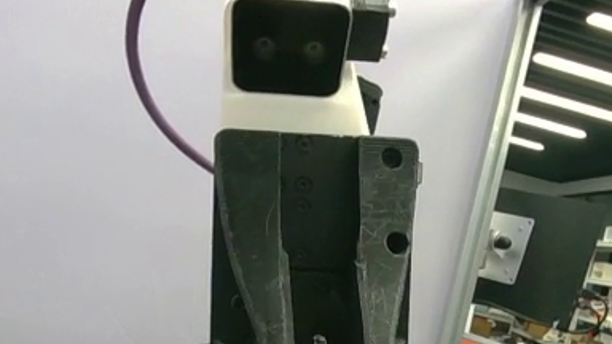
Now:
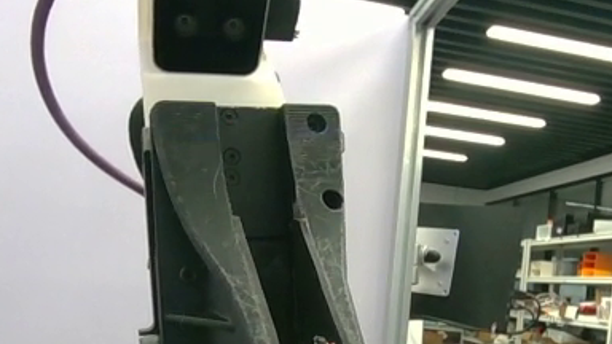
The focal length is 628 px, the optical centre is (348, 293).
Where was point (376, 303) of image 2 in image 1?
[441, 282]
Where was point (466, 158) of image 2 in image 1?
[543, 147]
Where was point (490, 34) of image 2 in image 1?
[594, 22]
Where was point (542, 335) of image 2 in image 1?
[594, 338]
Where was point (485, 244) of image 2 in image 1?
[555, 237]
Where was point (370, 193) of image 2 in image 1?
[451, 170]
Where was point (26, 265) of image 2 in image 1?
[106, 197]
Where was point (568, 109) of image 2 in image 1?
out of view
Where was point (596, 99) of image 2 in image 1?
out of view
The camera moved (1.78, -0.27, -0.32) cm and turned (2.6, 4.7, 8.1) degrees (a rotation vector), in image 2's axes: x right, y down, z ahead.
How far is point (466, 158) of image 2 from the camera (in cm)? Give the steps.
Same point in image 1: (543, 147)
Lens distortion: small
With the camera's turn undone = (543, 147) rotated by (-2.6, -4.7, -8.1) degrees = (467, 158)
Shift in x = 467 - 466 = 1 px, too small to triangulate
Depth by eye ≈ 585.1 cm
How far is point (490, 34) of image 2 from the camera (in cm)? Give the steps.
Same point in image 1: (594, 22)
Lens distortion: small
With the camera's turn undone = (594, 22) rotated by (-2.6, -4.7, -8.1) degrees = (496, 35)
Shift in x = 496 - 490 = 6 px, too small to triangulate
Depth by eye ≈ 362.9 cm
